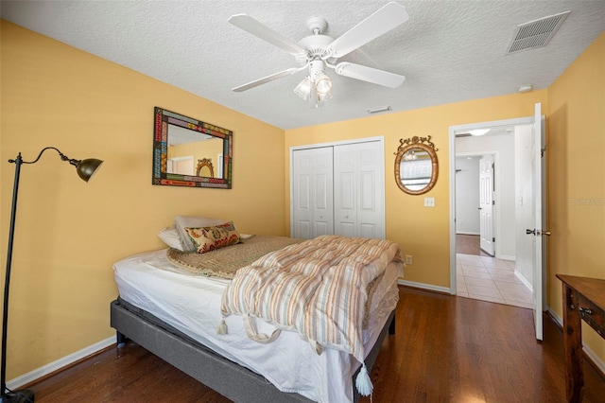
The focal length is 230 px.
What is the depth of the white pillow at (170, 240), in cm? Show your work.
Opposite edges: (169, 226), (181, 250)
Real span ≈ 26.0 cm
Apparent span = √((181 - 169)² + (250 - 226)²) = 27 px
Depth = focal length · real span / apparent span = 230 · 26.0 / 27 = 221.5 cm
